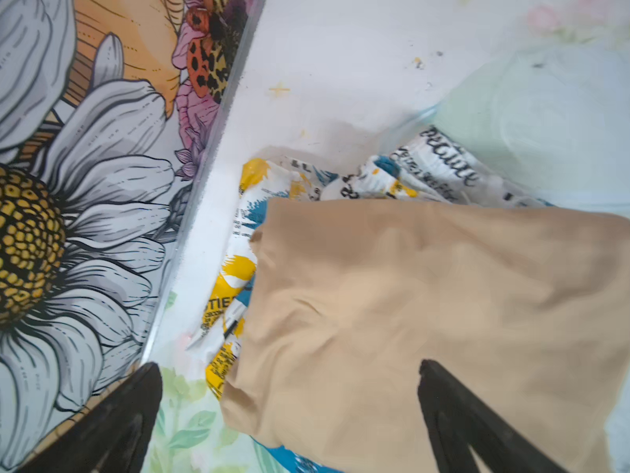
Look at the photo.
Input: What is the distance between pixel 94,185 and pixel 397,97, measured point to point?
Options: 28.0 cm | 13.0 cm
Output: 28.0 cm
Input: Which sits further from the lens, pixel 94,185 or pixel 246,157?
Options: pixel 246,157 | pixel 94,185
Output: pixel 246,157
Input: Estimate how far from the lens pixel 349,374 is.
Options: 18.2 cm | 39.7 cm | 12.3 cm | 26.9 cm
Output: 18.2 cm
